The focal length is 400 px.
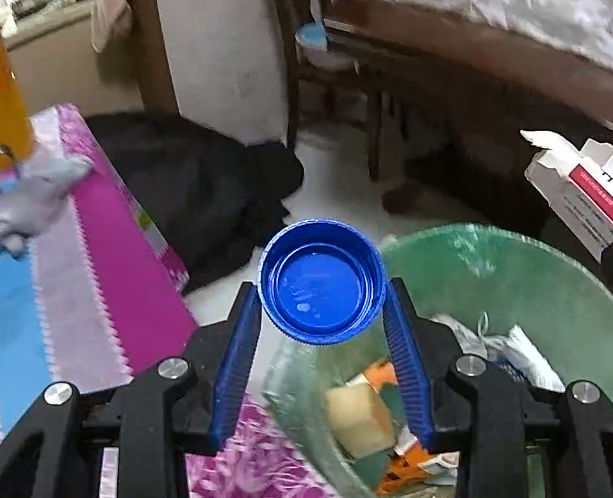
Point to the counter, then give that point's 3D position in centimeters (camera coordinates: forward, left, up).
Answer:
[19, 289], at (28.0, 25.4, -4.4)

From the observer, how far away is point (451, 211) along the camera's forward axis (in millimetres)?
1337

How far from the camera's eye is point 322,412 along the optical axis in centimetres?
21.3

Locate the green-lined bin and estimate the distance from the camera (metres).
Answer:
(542,289), 0.292 metres

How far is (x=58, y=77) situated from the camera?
120.7 cm

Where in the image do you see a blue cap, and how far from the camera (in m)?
[323,281], 0.129 m

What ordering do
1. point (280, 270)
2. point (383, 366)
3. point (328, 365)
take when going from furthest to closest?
point (383, 366) > point (328, 365) > point (280, 270)

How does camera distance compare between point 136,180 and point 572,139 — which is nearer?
point 572,139

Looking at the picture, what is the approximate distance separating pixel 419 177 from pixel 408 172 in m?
0.048

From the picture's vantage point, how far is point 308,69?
4.489 feet

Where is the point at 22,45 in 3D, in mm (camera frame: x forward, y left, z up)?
(1032, 1085, 710)

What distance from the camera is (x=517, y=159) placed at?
3.322 ft

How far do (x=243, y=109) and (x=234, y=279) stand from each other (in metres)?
0.767

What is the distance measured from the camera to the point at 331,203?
1446mm

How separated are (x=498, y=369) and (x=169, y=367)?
0.233 ft

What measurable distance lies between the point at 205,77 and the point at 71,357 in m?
1.375

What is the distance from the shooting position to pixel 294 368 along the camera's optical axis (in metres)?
0.253

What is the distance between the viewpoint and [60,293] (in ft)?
0.914

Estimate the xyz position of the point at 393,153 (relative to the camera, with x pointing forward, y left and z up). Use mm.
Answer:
(1619, -373, 405)

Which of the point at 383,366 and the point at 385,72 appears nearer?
the point at 383,366
